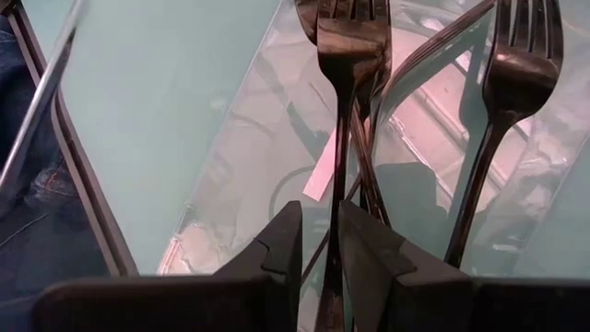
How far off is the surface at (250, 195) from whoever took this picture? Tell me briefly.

Measured from the camera, the surface at (250, 195) is 15.8 cm away.

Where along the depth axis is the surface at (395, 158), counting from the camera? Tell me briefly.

Measured from the camera, the surface at (395, 158) is 13.3 cm away.

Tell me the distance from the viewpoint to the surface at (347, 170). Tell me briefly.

The camera is separated from the surface at (347, 170) by 13.2 cm.

